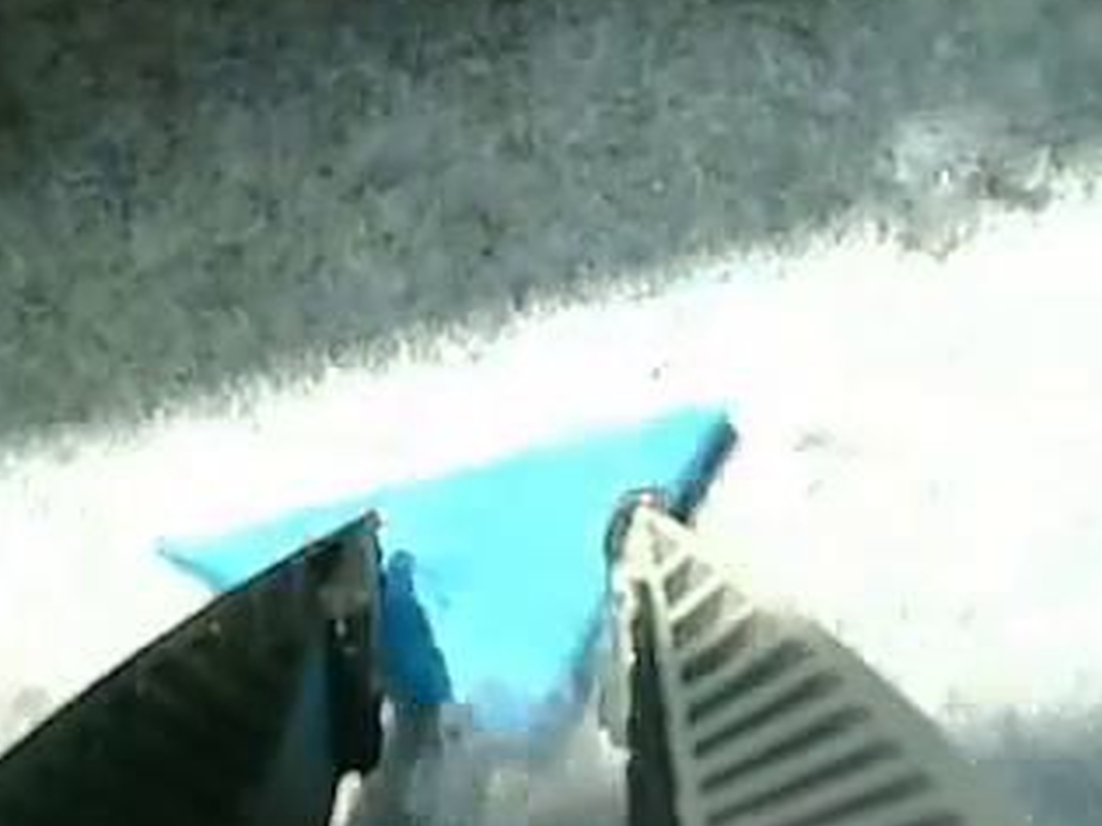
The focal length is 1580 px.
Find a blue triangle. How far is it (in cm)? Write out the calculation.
Location: (491, 600)
Edge pixels: (443, 477), (507, 724)
Apparent size = √((507 − 443)² + (724 − 477)²) = 255 px
True size ≈ 2.1 cm
Distance from the camera = focal length × true size / apparent size = 1580 × 2.1 / 255 = 13.0 cm
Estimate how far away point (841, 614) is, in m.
0.13
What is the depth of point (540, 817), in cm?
12.7
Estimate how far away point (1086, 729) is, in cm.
12.3
